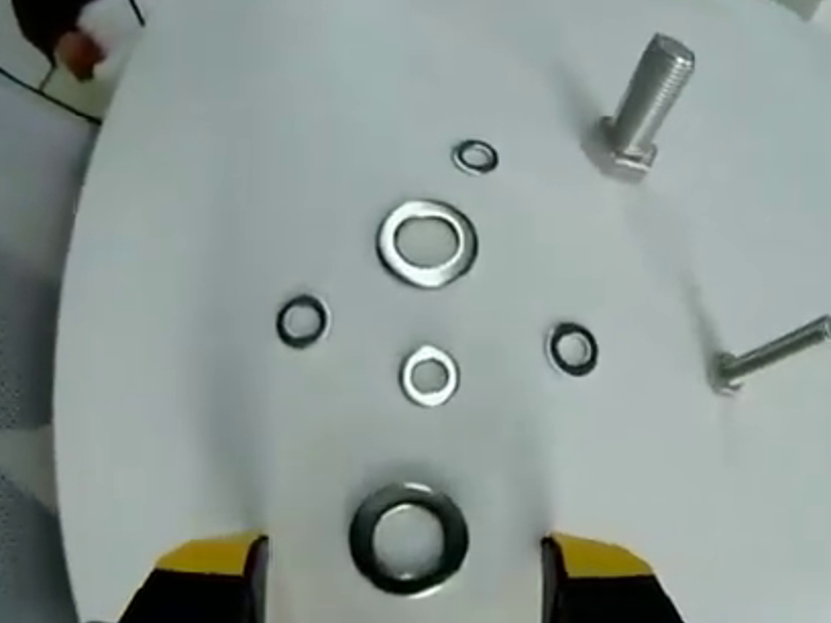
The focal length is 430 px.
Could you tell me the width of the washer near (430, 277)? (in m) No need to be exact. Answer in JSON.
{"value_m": 0.03}

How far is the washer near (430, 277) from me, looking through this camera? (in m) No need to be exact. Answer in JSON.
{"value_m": 0.14}

